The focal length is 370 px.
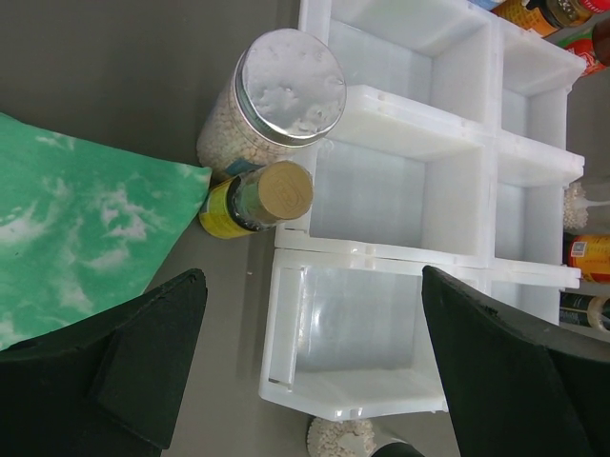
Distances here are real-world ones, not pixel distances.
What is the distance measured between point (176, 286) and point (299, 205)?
7.6 centimetres

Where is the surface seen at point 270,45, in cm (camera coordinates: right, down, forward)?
(-1.9, -8.9, 18.0)

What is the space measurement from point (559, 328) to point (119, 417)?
10.4 cm

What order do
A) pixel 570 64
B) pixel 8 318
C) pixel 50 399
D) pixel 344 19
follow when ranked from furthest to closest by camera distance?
pixel 570 64 > pixel 344 19 > pixel 8 318 > pixel 50 399

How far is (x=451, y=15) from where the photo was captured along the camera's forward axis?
1.125 feet

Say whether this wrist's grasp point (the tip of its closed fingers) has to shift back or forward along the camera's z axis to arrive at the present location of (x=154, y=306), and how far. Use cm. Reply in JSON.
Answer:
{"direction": "back", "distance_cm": 4.6}

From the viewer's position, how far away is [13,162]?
0.756ft

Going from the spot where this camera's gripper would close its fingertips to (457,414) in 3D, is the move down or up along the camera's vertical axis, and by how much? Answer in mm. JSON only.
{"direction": "down", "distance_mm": 38}

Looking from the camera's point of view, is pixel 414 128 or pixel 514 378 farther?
pixel 414 128

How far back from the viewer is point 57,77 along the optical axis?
267mm

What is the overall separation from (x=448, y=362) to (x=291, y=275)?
18.6 cm

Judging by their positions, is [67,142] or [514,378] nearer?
[514,378]

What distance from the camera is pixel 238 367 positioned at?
316 mm

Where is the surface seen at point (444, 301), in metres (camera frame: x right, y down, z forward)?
(0.045, 0.024, 0.123)

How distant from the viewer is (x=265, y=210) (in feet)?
0.57

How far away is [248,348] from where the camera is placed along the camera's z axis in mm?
319

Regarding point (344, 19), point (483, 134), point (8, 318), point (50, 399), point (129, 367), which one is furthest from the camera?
point (344, 19)

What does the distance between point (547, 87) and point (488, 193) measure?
0.22m

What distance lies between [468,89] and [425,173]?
0.305ft

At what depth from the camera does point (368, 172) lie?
1.230 feet

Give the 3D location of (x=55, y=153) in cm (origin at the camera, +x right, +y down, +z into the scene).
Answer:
(-16.5, -4.9, 23.9)

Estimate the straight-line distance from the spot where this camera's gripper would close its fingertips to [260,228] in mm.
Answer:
74

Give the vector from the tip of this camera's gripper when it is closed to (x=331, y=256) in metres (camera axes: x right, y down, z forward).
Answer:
(0.015, 0.002, 0.132)

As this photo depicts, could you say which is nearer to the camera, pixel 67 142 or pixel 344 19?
pixel 67 142

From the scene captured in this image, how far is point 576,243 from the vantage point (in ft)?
1.45

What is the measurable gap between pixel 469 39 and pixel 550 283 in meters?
0.26

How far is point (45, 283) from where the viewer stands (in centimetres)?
23.7
